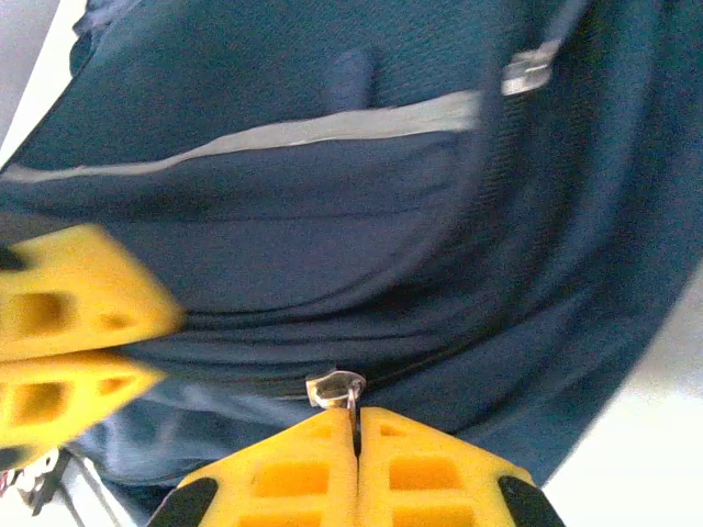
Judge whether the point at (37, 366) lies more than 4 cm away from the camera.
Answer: Yes.
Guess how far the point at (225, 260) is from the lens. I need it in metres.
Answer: 0.12 m.
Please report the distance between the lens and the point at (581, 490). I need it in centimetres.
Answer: 16 cm.
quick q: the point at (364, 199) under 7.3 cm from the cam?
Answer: No.
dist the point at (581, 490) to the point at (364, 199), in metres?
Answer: 0.14 m.
